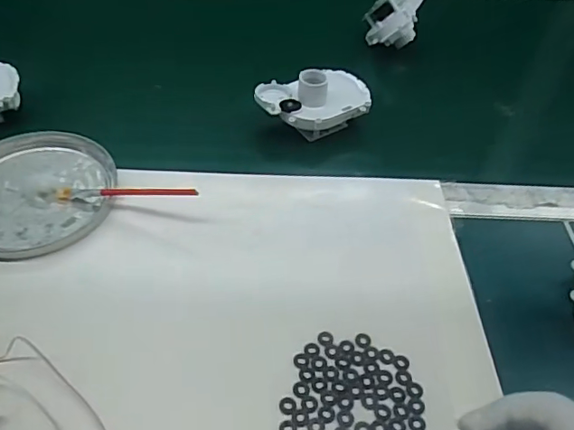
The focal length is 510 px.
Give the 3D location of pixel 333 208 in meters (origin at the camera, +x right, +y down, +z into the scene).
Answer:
(0.038, -0.006, 0.426)

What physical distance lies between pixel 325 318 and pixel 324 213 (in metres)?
0.097

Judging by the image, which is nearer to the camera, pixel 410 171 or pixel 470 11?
pixel 470 11

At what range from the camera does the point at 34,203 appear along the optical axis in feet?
1.352

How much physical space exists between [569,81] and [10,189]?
82.4 cm

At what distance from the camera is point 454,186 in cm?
45.1

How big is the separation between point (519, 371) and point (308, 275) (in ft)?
0.511

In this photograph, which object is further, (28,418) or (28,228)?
(28,228)

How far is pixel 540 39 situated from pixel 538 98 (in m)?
0.111

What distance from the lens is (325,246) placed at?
401mm

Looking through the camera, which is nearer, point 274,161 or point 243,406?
point 243,406

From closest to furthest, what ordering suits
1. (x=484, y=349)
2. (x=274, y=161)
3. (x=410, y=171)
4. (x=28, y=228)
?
(x=484, y=349)
(x=28, y=228)
(x=274, y=161)
(x=410, y=171)

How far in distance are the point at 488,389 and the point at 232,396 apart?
163mm

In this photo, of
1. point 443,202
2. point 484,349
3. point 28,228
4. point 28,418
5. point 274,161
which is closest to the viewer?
point 28,418

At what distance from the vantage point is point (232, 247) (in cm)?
39.5

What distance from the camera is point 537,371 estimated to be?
33.8cm

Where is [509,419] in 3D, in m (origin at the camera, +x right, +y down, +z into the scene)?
(0.110, 0.101, 0.252)

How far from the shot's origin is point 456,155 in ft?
3.275

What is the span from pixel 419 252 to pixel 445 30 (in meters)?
0.578

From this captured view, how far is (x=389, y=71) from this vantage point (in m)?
0.620

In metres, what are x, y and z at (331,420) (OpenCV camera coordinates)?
(0.027, 0.124, 0.310)

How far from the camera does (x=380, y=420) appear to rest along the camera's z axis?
1.021 ft

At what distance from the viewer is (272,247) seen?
1.299 ft
